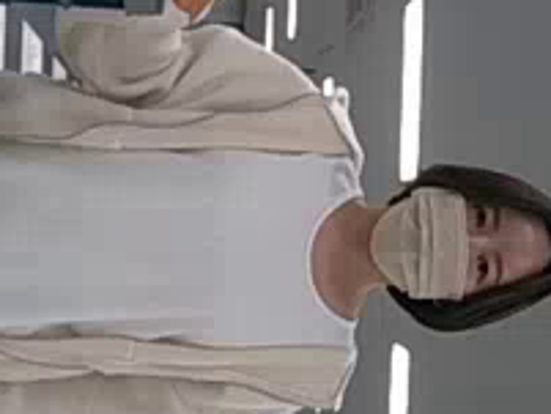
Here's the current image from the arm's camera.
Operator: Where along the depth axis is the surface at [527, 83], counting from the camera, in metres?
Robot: about 3.011 metres
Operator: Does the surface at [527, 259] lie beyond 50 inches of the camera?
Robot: no
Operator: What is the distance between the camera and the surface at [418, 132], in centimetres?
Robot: about 422.6 centimetres
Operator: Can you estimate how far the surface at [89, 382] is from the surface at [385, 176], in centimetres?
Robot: about 422.9 centimetres
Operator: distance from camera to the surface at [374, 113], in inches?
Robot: about 203.0 inches
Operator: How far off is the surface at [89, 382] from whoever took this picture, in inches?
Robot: about 30.6 inches
